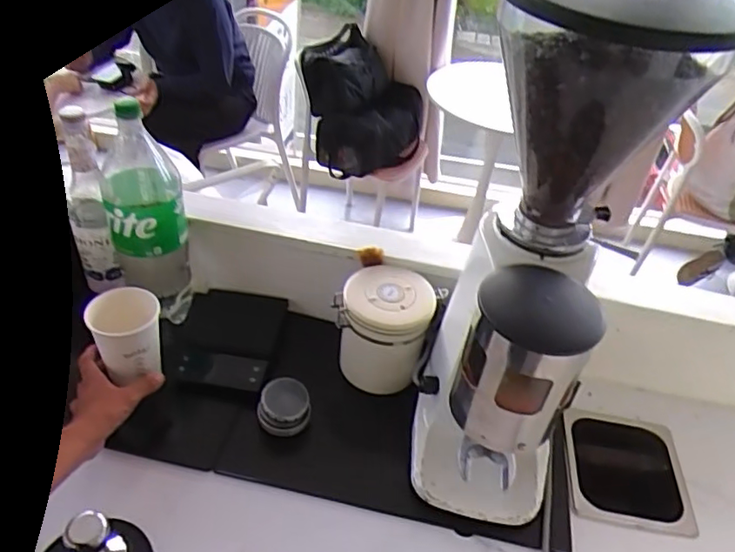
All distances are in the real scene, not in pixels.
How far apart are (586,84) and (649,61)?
53 millimetres

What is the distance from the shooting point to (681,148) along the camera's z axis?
83.40 inches

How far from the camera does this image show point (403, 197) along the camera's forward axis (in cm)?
247.3

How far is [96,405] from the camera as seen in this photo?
2.294ft

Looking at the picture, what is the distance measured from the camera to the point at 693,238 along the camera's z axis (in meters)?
2.304

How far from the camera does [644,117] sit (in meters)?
0.492

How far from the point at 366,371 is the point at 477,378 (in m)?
0.255

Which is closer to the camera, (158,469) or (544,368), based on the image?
(544,368)

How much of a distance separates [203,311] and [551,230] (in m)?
0.561

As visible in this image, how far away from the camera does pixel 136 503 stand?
685 millimetres

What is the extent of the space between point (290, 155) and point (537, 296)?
1.881 metres

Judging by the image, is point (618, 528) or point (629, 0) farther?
point (618, 528)

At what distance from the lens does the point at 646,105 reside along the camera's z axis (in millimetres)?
489

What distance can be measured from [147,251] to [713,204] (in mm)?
1837

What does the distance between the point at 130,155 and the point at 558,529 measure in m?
0.706

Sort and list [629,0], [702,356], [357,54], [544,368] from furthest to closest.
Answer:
1. [357,54]
2. [702,356]
3. [544,368]
4. [629,0]

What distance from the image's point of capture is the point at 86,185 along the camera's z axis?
30.72 inches

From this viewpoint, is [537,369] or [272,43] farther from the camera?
[272,43]

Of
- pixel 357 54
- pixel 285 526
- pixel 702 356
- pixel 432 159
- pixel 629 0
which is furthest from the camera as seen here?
pixel 432 159

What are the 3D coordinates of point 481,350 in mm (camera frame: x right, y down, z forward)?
(112, 73, 584)

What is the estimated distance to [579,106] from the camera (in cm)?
50.1

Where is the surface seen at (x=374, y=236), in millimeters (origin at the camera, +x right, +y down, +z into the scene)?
(10, -57, 859)

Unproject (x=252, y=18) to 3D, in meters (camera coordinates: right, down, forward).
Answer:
(-0.397, -0.889, 2.047)
